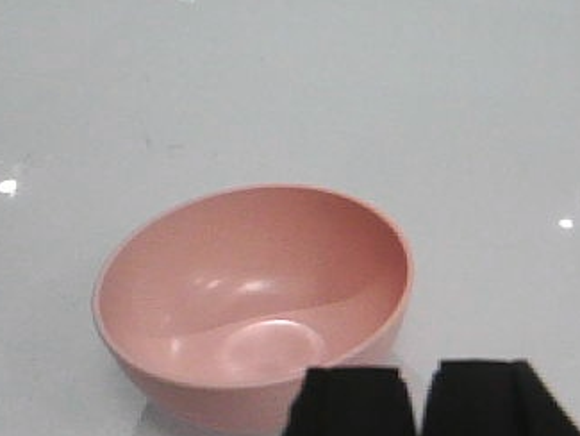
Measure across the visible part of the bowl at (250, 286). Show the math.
True size ≈ 13.0 cm
Edge pixels: (134, 379), (377, 213)
Size in pixels = √((377 − 134)² + (379 − 213)²) = 294 px
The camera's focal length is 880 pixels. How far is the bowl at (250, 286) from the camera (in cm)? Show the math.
Distance from the camera = focal length × true size ÷ size in pixels = 880 × 13.0 ÷ 294 = 38.9 cm
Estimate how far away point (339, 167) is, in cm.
55.3
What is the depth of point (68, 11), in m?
0.763
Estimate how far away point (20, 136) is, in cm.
58.7
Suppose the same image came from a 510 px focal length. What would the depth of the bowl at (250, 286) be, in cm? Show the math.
Distance from the camera = focal length × true size ÷ size in pixels = 510 × 13.0 ÷ 294 = 22.6 cm
